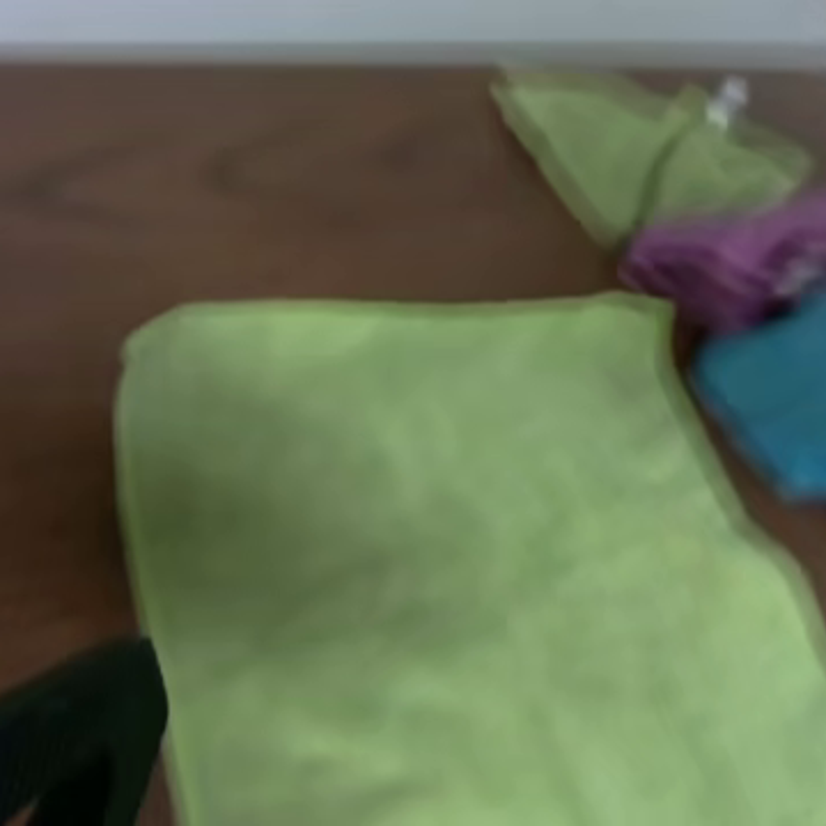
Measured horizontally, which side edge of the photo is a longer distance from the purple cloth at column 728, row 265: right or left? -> Left.
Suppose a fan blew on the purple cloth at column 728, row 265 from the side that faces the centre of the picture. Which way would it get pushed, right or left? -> Right.
